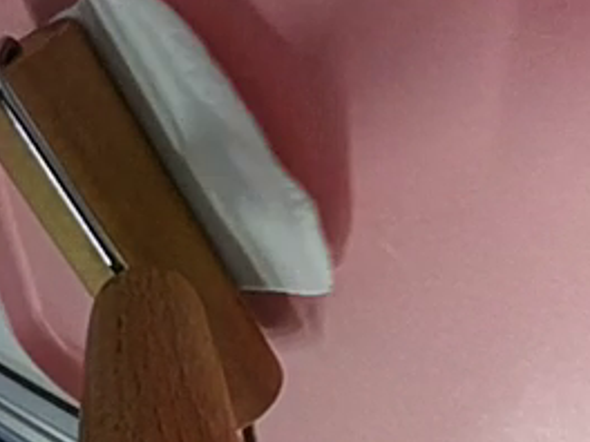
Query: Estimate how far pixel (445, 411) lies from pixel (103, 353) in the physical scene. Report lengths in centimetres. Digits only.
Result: 9.5
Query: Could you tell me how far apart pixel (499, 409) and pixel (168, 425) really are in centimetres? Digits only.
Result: 9.4
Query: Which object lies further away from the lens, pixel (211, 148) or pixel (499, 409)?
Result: pixel (499, 409)
